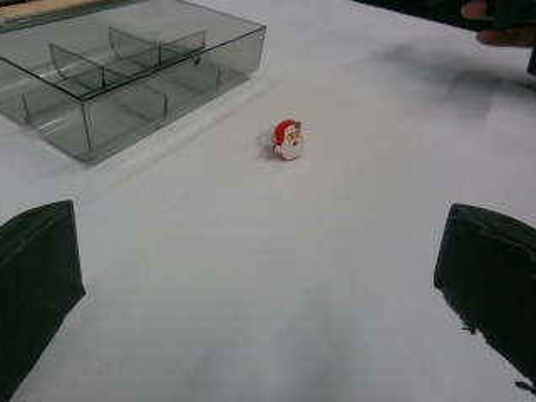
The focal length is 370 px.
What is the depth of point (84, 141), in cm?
20.4
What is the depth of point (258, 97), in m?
0.302
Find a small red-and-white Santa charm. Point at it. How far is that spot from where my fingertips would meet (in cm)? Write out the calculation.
Where the fingertips would meet: pixel (253, 225), depth ≈ 11.4 cm
Small red-and-white Santa charm: pixel (288, 148), depth ≈ 23.4 cm
Ahead = object depth - fingertip depth = 23.4 - 11.4 = 12.0 cm
Right of the fingertips ≈ 3.3 cm
Down from the fingertips ≈ -4.2 cm
Distance = sqrt(ahead^2 + right^2 + down^2) = sqrt(12.0^2 + 3.3^2 + (-4.2)^2) = 13.1 cm
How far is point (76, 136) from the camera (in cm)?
20.7
